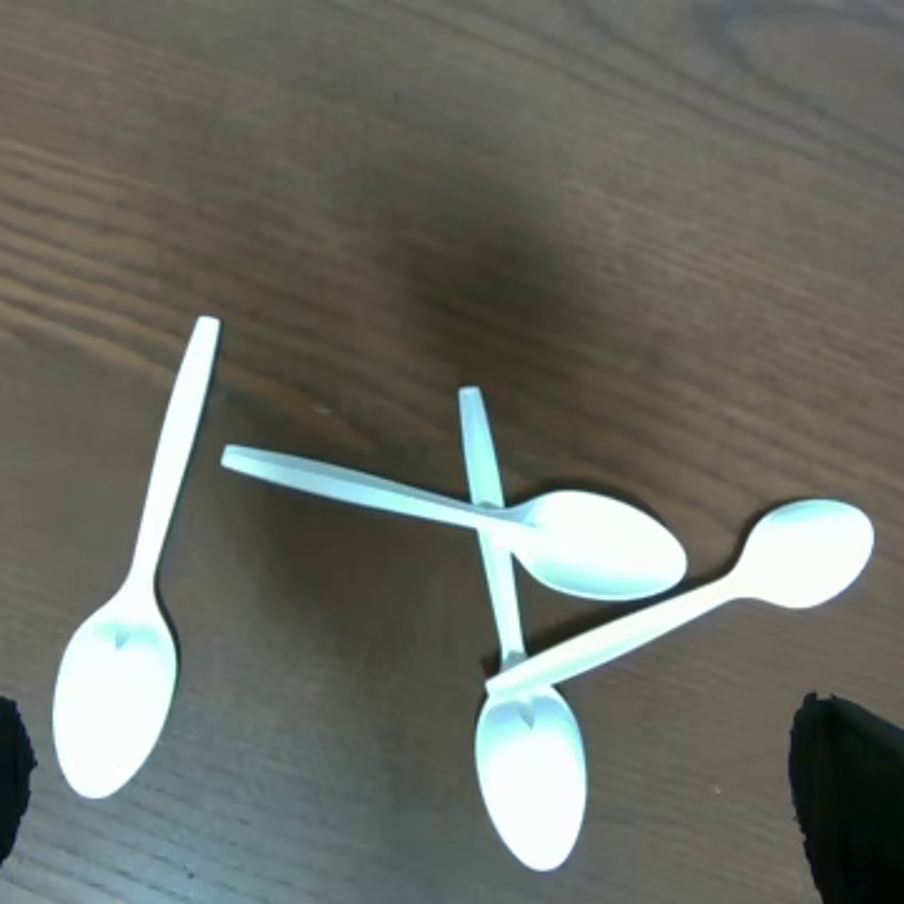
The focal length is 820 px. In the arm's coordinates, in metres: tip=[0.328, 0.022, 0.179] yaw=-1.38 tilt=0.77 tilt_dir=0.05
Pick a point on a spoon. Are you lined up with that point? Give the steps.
Spoon: pixel (119, 666)
Going straight down, the gripper lands at: (321, 723)
Gap right in the picture ≈ -0.067 m
Gap up in the picture ≈ 0.017 m
Picture right, in the arm's axes = (cos(yaw), sin(yaw)) = (cos(-1.38), sin(-1.38)) = (0.190, -0.982)
Picture up, in the arm's axes = (-sin(yaw), cos(yaw)) = (0.982, 0.190)
Move = gap right × picture right + gap up × picture up = -0.067 × (0.190, -0.982) + 0.017 × (0.982, 0.190) = (0.004, 0.069) m
Target = tip + move = (0.328, 0.022) + (0.004, 0.069) = (0.332, 0.091) m
Distance to move = √(0.004² + 0.069²) = 0.069 m
Lined up (within 0.02 m)? 0.069 ≥ 0.02, so no
